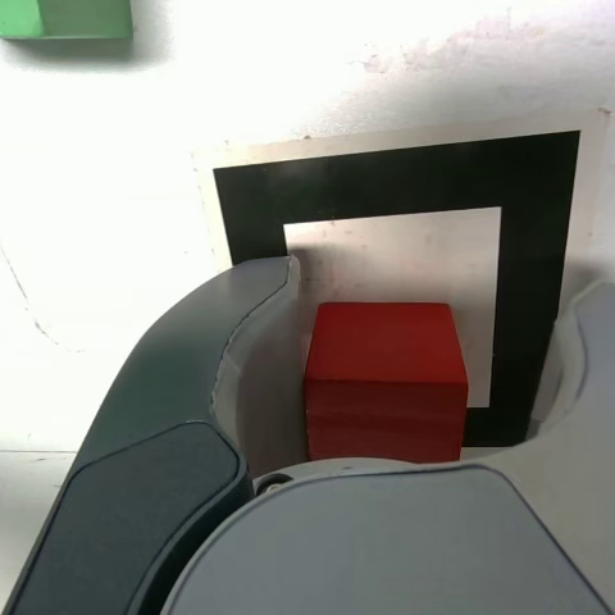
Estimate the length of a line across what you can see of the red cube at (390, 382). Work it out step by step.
Real size ≈ 3.9 cm
Edges: (305, 382), (467, 382)
Apparent size = 467 - 305 = 162 px
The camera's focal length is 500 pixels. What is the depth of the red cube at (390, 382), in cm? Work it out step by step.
Distance = focal length × real size / apparent size = 500 × 3.9 / 162 = 12.0 cm
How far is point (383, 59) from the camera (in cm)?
12.4
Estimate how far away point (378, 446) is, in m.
0.130
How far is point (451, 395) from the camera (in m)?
0.120
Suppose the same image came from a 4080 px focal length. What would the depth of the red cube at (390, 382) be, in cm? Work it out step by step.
Distance = focal length × real size / apparent size = 4080 × 3.9 / 162 = 98.2 cm
